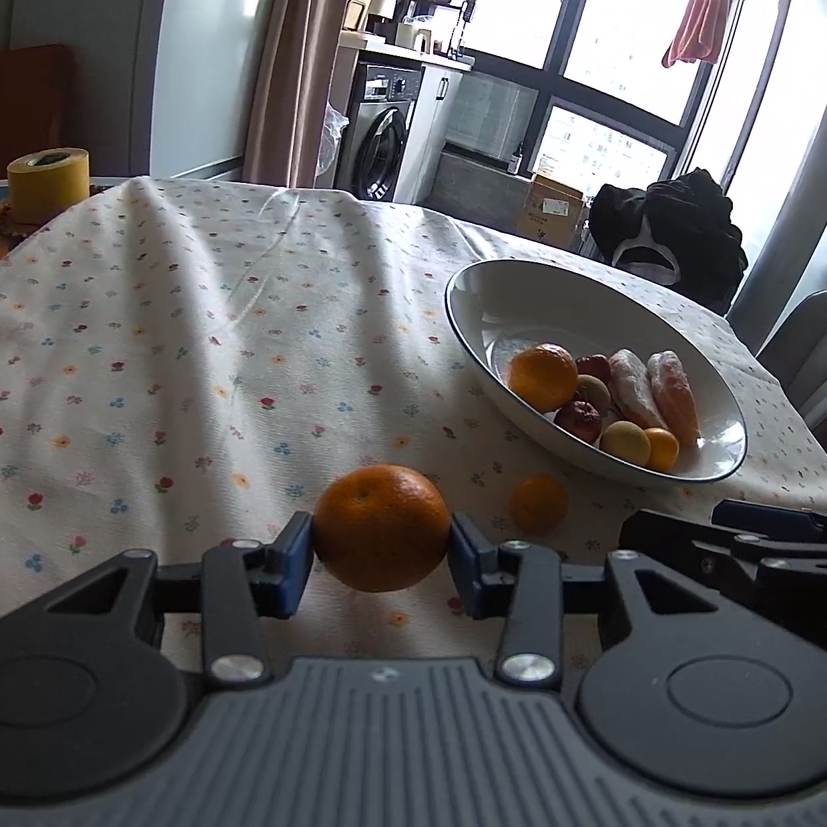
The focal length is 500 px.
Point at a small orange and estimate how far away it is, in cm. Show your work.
Pixel: (538, 504)
Edge pixels: (516, 527), (560, 482)
Size in the image = sqrt((560 - 516)^2 + (527 - 482)^2) = 63 px
Physical size: about 2.7 cm
Distance = focal length * physical size / size in the image = 500 * 2.7 / 63 = 21.4 cm
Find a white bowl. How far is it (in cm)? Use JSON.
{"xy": [476, 294], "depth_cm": 30.2}
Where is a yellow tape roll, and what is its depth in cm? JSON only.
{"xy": [49, 183], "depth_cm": 31.9}
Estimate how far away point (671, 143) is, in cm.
207.8
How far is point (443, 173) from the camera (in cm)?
262.1
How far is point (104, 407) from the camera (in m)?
0.20
